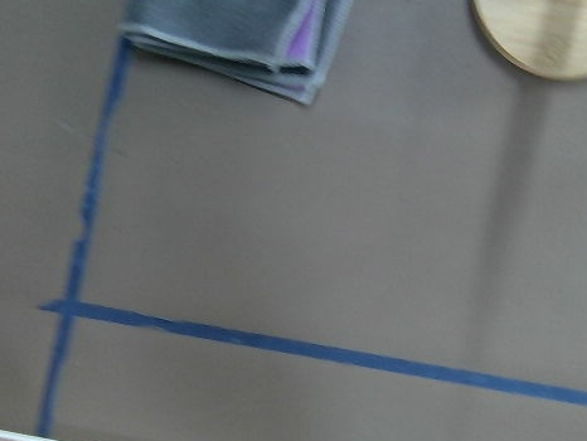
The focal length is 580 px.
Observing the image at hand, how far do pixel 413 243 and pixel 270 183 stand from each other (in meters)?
0.108

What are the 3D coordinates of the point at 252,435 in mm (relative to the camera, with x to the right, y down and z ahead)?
(-28, 150, 402)

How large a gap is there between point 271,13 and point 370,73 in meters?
0.079

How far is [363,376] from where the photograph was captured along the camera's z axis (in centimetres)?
40.0

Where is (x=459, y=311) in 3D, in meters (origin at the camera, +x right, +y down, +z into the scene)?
(0.116, 0.064, 0.398)

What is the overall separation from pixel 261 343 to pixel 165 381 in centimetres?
7.1

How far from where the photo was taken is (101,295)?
408 millimetres

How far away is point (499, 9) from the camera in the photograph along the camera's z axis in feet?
1.320

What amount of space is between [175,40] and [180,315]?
0.187 meters

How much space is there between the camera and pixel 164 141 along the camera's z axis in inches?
16.07

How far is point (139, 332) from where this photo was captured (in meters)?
0.407

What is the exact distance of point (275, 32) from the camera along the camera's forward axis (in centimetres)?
40.1

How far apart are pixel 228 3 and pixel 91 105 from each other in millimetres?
117

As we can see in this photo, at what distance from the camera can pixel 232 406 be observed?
0.403m

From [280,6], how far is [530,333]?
0.932 feet

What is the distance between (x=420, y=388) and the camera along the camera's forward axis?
1.306ft

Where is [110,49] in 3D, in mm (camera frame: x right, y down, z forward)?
(-125, -117, 413)

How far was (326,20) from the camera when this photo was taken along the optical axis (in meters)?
0.407
